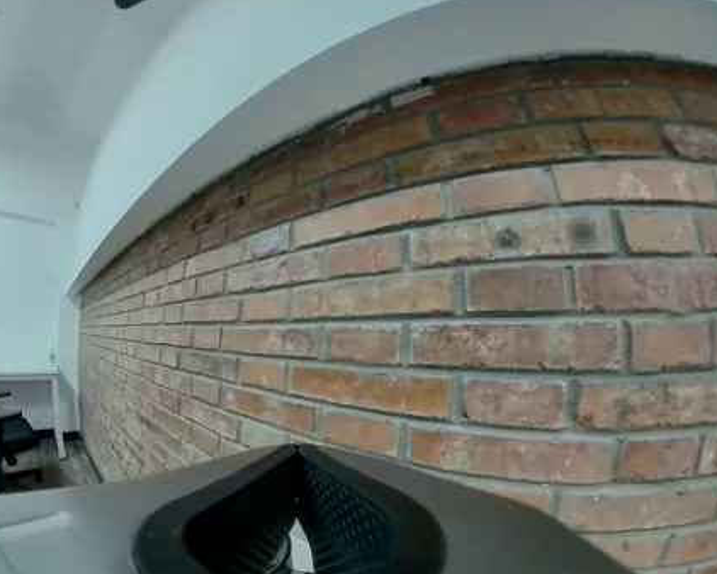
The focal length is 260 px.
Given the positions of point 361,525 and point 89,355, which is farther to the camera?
point 89,355

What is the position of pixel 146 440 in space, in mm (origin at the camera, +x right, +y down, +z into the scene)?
(-661, 482, 548)

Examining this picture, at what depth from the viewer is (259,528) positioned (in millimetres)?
62

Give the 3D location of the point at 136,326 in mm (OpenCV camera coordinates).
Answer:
(-757, 117, 672)

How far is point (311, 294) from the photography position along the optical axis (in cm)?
37.0

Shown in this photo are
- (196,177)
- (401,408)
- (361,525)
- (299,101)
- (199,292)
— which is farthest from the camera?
(199,292)

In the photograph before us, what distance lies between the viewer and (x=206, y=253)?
1.695 feet

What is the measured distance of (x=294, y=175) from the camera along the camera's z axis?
429 millimetres

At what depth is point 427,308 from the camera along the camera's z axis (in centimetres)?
29.7

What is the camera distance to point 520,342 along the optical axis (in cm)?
24.9

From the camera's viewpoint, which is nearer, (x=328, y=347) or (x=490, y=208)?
(x=490, y=208)

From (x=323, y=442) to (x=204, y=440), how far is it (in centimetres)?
31.9

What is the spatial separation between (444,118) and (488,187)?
0.399 ft

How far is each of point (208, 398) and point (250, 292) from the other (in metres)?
0.248

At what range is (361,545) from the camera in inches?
2.22

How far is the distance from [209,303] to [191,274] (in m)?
0.123

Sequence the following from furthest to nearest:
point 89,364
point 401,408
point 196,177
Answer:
point 89,364, point 196,177, point 401,408

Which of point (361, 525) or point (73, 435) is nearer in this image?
point (361, 525)

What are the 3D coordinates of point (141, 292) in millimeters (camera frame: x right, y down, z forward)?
(-726, -3, 681)

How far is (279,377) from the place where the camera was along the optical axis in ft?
1.205

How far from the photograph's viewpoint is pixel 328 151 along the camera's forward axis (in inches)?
15.89

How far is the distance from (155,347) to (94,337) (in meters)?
1.100

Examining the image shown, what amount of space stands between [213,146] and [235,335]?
0.347 m
